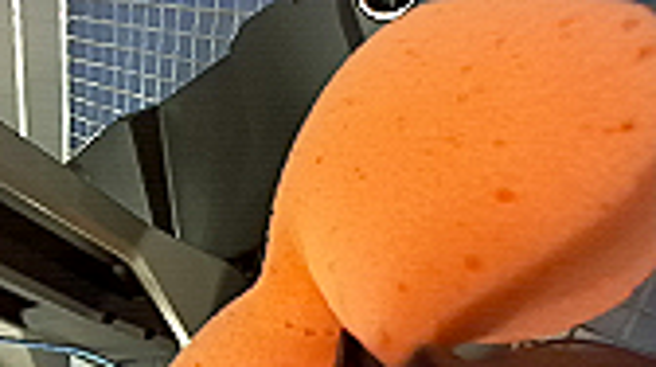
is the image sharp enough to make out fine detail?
No, it's soft and low-res, with blurry edges throughout.
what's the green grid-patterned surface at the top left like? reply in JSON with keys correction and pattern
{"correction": "it's blue, not green", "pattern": "small squares with pale lines"}
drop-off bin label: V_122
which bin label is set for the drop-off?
V_122
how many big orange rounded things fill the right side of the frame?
just one
Pixel (87, 60): how much farther than pixel (169, 224)?
42.3 centimetres.
